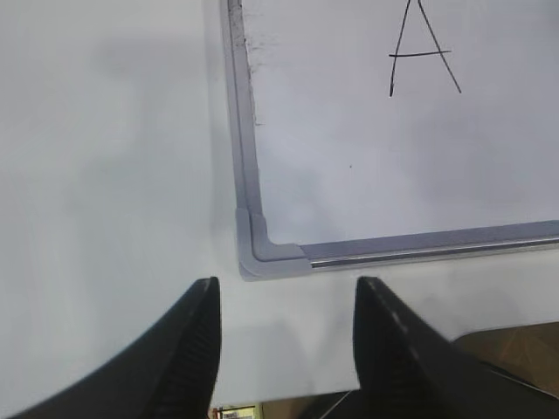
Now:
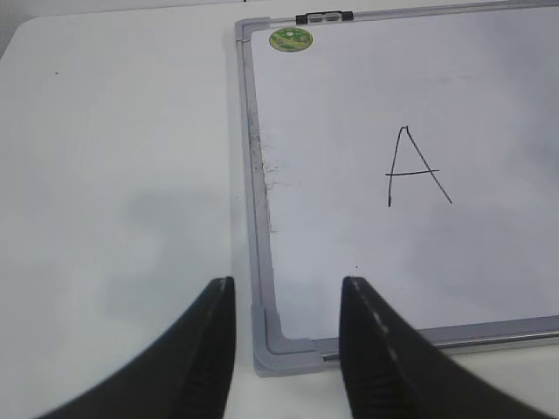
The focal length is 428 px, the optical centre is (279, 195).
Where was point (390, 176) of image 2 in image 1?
[394, 58]
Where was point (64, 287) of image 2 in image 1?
[23, 185]
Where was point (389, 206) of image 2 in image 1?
[390, 96]
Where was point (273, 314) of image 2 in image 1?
[259, 218]
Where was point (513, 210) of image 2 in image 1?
[526, 103]
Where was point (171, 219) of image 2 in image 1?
[140, 107]
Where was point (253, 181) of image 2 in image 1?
[234, 60]
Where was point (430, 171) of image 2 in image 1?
[440, 52]
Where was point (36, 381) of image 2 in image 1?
[6, 286]
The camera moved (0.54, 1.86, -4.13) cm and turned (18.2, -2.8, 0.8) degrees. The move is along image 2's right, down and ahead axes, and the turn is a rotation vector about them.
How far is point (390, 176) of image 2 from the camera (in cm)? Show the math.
In image 1: (394, 58)
Lens distortion: small
Corrected for the turn = (394, 58) rotated by (-18.2, 2.8, -0.8) degrees = (410, 196)
Parallax in x = 410 - 390 = 20 px
Pixels from centre = 410 - 279 = 131 px
Depth = (focal length * move right - pixels from centre * move ahead) / parallax = (428 * 0.54 - 131 * (-4.13)) / 20 = (231.12 - (-541.03)) / 20 = 772.15 / 20 = 38.6 cm
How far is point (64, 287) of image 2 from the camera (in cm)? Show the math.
In image 1: (23, 185)
Lens distortion: small
Corrected for the turn = (23, 185) rotated by (-18.2, 2.8, -0.8) degrees = (41, 327)
Parallax in y = 327 - 287 = 40 px
Pixels from centre = 327 - 195 = 132 px
Depth = (focal length * move down - pixels from centre * move ahead) / parallax = (428 * 1.86 - 132 * (-4.13)) / 40 = (796.08 - (-545.16)) / 40 = 1341.24 / 40 = 33.5 cm
